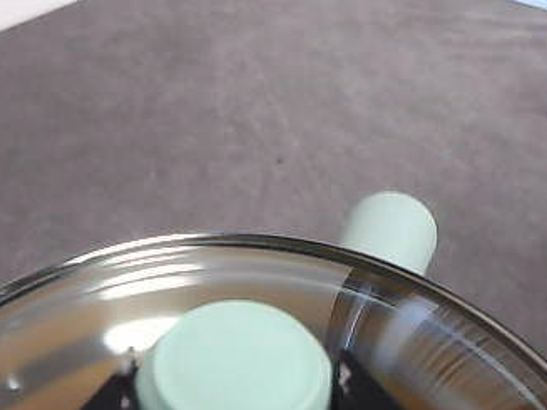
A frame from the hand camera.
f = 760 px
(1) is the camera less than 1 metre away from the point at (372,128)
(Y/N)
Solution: Y
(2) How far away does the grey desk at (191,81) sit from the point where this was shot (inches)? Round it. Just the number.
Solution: 23
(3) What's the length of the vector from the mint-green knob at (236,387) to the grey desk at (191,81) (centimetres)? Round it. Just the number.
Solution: 49
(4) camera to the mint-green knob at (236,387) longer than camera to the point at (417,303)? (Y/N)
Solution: N
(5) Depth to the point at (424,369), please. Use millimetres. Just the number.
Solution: 176
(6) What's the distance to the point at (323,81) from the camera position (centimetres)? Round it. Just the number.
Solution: 59
